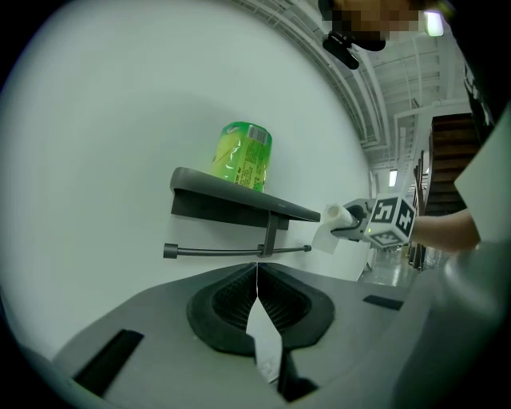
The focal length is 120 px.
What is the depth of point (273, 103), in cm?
30.0
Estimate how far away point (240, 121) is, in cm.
24.0
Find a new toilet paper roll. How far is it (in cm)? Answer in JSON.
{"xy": [241, 156], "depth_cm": 14.9}
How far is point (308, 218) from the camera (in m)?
0.22
